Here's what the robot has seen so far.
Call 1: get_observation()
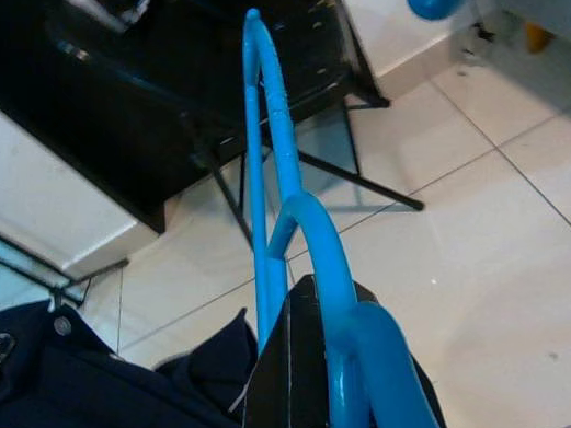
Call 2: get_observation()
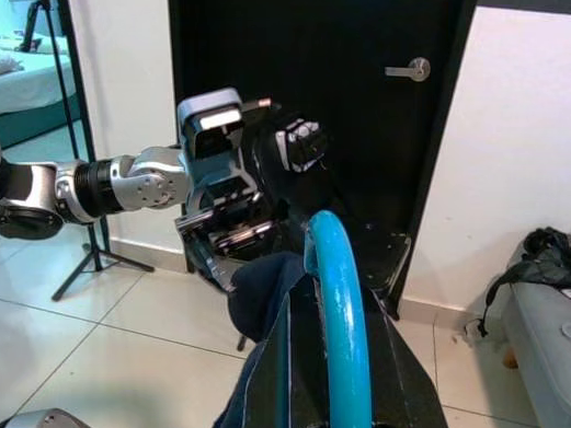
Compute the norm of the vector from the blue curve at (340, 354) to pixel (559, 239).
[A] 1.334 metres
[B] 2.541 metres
[A] 1.334 metres
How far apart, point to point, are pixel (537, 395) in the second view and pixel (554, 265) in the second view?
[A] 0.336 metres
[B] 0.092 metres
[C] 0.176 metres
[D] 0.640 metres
[A] 0.336 metres
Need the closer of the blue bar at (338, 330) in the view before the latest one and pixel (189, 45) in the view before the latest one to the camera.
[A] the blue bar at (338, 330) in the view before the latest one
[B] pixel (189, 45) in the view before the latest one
[A] the blue bar at (338, 330) in the view before the latest one
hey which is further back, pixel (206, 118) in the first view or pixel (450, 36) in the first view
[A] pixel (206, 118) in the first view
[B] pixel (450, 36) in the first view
[B] pixel (450, 36) in the first view
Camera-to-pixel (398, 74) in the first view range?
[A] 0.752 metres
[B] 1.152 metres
[B] 1.152 metres
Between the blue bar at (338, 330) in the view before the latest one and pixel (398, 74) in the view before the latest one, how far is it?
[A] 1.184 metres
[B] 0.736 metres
[A] 1.184 metres
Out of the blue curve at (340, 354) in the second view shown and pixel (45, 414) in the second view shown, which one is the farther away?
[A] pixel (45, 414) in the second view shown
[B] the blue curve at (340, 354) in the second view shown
[A] pixel (45, 414) in the second view shown
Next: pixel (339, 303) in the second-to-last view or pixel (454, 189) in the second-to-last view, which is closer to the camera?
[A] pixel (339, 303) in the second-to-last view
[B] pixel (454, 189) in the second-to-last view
[A] pixel (339, 303) in the second-to-last view
